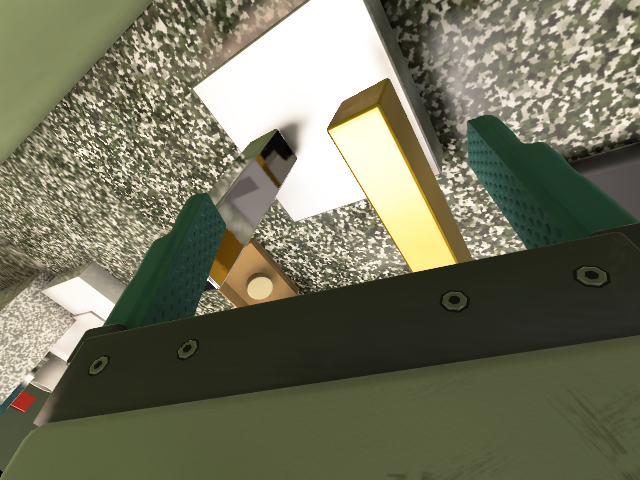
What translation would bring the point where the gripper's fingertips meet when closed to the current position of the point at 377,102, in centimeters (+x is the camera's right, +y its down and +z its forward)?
(2.0, -3.5, 0.7)

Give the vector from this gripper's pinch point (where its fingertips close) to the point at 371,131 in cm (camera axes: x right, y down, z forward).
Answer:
(1.8, -2.5, 1.5)

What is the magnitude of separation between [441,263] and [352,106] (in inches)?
4.16

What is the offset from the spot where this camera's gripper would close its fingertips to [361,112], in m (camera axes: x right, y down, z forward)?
(0.013, -0.032, 0.010)

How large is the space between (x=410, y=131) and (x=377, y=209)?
45mm

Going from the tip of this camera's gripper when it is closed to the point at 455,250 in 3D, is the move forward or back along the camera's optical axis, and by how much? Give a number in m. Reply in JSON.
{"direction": "forward", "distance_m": 0.057}

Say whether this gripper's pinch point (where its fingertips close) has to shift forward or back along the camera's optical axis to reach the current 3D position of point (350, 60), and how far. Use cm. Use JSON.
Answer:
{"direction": "forward", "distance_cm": 6.6}

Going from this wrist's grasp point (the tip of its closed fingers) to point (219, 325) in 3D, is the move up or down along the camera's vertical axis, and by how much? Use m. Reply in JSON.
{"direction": "down", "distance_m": 0.044}

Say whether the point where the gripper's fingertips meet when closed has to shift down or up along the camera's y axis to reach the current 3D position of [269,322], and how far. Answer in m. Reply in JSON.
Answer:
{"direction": "down", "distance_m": 0.042}

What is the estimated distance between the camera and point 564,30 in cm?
20.6

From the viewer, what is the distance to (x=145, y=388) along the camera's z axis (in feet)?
0.21

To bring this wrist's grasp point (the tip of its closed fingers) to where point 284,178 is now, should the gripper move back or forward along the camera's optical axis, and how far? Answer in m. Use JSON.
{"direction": "forward", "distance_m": 0.104}

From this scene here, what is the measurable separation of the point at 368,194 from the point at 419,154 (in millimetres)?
36

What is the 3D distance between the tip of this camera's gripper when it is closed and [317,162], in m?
0.13

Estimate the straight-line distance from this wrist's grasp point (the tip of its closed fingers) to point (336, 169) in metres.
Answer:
0.13

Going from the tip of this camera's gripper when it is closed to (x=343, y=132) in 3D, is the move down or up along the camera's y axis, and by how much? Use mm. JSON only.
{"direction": "up", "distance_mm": 26}

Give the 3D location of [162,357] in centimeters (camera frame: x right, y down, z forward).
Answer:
(-3.1, 2.3, 6.8)

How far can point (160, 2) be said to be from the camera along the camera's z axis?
10.15 inches

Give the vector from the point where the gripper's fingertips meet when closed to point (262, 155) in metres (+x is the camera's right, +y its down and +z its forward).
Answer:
(-0.046, -0.032, 0.089)

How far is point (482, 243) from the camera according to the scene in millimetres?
329
